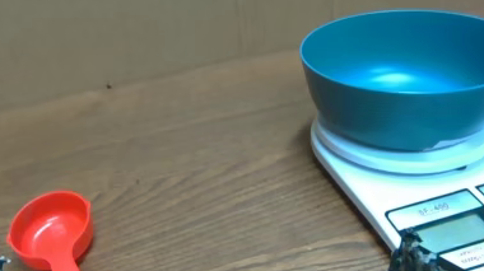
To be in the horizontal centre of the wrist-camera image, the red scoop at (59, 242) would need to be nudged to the right.
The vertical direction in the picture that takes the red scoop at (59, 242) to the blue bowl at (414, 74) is up.
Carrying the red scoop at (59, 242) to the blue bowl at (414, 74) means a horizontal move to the right in the frame.
